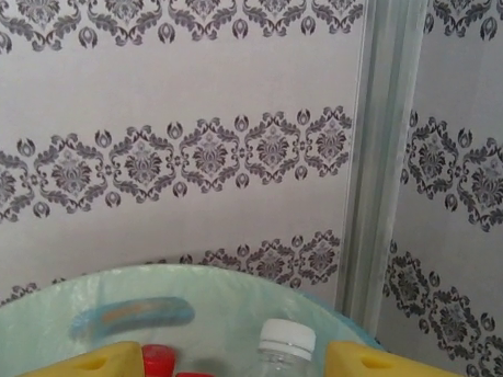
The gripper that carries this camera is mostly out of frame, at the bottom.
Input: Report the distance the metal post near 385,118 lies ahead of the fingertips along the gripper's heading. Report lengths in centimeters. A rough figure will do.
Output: Approximately 32 cm.
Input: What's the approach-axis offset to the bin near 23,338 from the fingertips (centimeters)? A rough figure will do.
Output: The bin near 23,338 is 14 cm ahead.
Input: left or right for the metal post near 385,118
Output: Easy: right.
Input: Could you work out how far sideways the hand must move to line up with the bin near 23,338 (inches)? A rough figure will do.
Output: My estimate is 5 in left.
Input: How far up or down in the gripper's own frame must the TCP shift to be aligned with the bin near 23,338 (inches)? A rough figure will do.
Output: Go 5 in down.
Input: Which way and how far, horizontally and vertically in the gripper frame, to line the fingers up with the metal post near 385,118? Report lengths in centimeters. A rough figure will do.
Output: Shift 14 cm right and 3 cm down.
